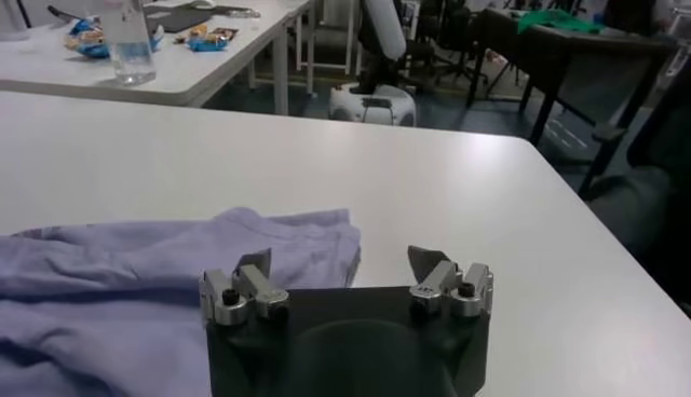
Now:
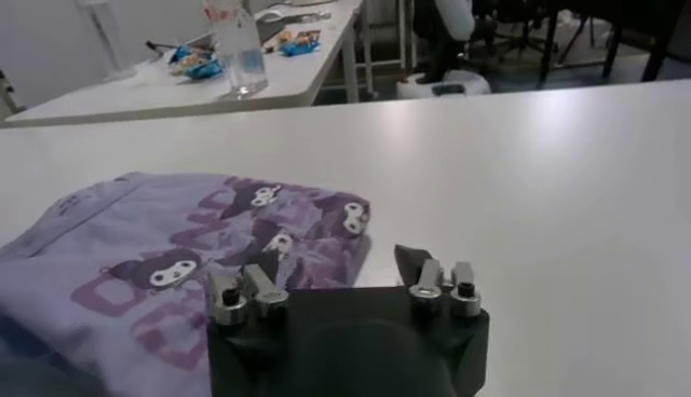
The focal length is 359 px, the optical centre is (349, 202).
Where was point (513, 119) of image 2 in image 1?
[336, 146]
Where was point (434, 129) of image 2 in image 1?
[268, 145]
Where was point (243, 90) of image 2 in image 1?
[129, 79]
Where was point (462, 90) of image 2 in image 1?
[389, 105]
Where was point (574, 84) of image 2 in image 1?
[494, 115]
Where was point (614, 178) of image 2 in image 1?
[370, 204]
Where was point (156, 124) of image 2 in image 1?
[20, 99]
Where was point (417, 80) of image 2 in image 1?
[350, 89]
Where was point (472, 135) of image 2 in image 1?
[294, 155]
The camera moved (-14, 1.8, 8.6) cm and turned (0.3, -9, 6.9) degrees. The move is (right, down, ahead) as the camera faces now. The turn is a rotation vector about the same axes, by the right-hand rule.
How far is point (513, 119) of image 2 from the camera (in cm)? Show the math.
Same point in image 1: (336, 146)
Lens distortion: small
Corrected for the turn = (336, 146) rotated by (-0.3, 9, -6.9) degrees = (386, 146)
Disparity in x = 386 - 513 = -127 px
Pixels from centre = 386 - 349 = 37 px
Depth = (focal length * move right - pixels from centre * move ahead) / disparity = (359 * (-14) - 37 * 8.6) / (-127) = (-5026 - 318.2) / (-127) = -5344.2 / (-127) = 42.1 cm
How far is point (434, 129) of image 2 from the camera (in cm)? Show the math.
Same point in image 1: (268, 145)
Lens distortion: small
Corrected for the turn = (268, 145) rotated by (-0.3, 9, -6.9) degrees = (320, 155)
Disparity in x = 320 - 434 = -114 px
Pixels from centre = 320 - 349 = -29 px
Depth = (focal length * move right - pixels from centre * move ahead) / disparity = (359 * (-14) - (-29) * 8.6) / (-114) = (-5026 - (-249.4)) / (-114) = -4776.6 / (-114) = 41.9 cm
